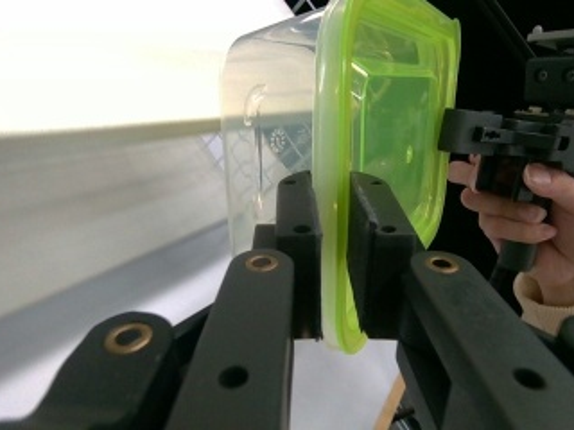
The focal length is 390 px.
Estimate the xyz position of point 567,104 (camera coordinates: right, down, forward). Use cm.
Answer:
(17.9, -7.0, 23.9)

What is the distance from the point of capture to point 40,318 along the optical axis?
0.933 ft

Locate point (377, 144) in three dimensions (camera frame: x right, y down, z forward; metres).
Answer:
(0.047, -0.037, 0.200)

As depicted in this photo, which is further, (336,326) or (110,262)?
(110,262)

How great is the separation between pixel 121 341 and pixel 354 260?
59 millimetres

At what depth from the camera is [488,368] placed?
51mm

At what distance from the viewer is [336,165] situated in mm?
114

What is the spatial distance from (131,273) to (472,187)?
0.287 meters

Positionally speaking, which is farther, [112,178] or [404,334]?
[112,178]

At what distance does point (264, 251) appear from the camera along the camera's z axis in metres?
0.080

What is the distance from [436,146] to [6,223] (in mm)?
305

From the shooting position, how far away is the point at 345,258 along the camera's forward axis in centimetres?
11.8

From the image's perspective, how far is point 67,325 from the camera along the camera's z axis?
293mm

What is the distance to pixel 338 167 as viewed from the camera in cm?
11.4

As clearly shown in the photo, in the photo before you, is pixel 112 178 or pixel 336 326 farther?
pixel 112 178

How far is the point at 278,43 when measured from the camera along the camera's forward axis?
161mm

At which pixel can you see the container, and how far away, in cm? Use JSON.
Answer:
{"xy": [381, 108], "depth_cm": 19.4}

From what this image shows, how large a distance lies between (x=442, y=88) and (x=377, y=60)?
0.054 metres
